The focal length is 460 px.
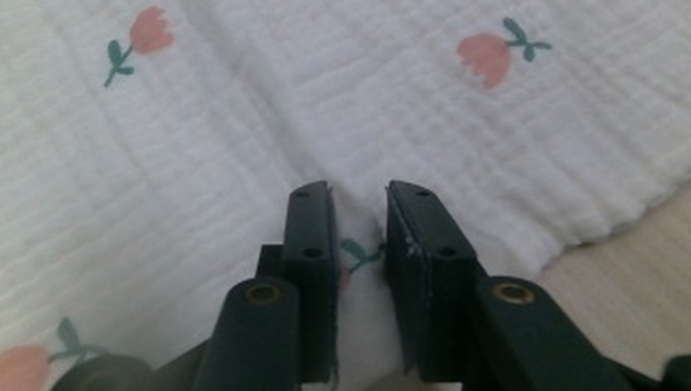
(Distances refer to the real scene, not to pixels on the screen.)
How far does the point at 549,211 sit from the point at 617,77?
4.7 cm

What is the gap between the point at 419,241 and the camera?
7.7 centimetres

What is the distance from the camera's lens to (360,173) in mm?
102

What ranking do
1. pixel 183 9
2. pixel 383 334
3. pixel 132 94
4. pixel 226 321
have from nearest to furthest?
pixel 226 321 < pixel 383 334 < pixel 132 94 < pixel 183 9

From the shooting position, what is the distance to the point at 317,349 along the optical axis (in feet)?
0.24

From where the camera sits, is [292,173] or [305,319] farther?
[292,173]

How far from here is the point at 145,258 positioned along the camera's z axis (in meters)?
0.09

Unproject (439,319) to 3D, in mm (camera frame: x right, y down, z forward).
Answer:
(15, 20, 74)

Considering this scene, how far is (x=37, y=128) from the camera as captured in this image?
12.3 centimetres

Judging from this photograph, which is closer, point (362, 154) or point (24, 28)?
point (362, 154)

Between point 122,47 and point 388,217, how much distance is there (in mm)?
101

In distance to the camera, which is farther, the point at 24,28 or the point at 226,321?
the point at 24,28

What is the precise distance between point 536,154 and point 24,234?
4.84 inches

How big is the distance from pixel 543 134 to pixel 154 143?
9.9 cm

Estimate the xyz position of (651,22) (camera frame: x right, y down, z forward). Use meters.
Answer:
(0.088, -0.050, 0.138)

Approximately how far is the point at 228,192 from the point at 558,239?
0.08 metres

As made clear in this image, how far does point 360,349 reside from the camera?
0.290 feet

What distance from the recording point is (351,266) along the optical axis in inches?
3.72

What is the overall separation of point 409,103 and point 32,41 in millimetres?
118

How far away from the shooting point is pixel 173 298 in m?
0.09

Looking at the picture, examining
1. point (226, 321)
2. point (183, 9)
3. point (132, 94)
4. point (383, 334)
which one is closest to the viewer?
point (226, 321)

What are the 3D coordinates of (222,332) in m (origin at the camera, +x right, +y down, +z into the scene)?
(-0.016, 0.018, 0.060)

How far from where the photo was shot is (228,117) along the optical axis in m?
0.11
